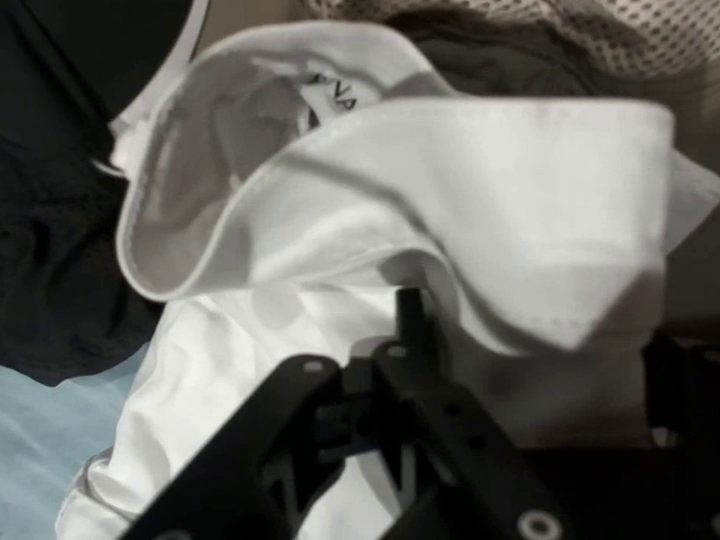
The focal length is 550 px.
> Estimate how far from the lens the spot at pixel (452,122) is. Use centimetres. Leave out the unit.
12.9
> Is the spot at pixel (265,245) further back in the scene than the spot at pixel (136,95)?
No
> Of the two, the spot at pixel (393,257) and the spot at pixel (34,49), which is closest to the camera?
spot at pixel (393,257)
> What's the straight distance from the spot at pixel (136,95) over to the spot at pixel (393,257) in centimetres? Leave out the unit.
13.2
